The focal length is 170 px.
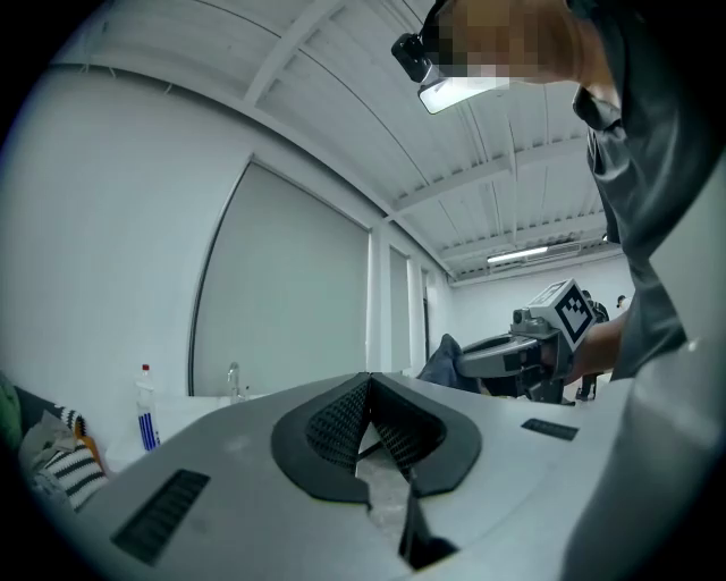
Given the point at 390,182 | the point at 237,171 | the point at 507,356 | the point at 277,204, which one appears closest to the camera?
the point at 507,356

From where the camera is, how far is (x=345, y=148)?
4.524 ft

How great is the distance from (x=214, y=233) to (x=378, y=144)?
5.179 ft

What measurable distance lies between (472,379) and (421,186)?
222.5 cm

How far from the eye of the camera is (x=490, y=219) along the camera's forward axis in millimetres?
2228

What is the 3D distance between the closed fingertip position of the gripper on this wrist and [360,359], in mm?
1757

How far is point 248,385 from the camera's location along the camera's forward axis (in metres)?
0.91

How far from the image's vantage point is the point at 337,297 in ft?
5.36

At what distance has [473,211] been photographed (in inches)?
84.10

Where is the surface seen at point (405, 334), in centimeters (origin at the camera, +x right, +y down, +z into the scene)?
(59.7, 64.4, 247.5)

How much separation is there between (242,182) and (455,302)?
427.3 centimetres

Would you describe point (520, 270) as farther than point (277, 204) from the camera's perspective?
Yes

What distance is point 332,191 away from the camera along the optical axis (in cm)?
159.6

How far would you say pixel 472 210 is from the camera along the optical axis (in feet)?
6.94

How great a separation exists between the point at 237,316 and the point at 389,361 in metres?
1.53

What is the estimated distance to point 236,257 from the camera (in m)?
0.99

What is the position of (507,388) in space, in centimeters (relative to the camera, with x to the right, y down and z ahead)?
(18.9, 13.0, 17.0)

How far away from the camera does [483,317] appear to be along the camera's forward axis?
3317 millimetres

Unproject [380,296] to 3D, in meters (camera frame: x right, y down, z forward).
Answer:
(0.170, 0.063, 1.911)

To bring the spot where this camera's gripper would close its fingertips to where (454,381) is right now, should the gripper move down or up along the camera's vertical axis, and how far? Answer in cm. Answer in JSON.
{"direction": "down", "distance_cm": 5.2}

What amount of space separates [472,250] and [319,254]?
282.9 cm

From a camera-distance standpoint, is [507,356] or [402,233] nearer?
[507,356]

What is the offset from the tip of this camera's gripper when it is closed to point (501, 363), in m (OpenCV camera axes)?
(0.149, 0.030, 0.047)

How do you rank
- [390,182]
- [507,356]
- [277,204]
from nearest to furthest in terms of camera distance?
[507,356], [277,204], [390,182]

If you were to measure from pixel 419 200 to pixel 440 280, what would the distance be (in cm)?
216.1

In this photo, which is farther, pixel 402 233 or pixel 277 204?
pixel 402 233

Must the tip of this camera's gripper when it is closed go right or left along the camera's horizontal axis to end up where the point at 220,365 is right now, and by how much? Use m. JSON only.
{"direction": "left", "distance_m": 0.889}
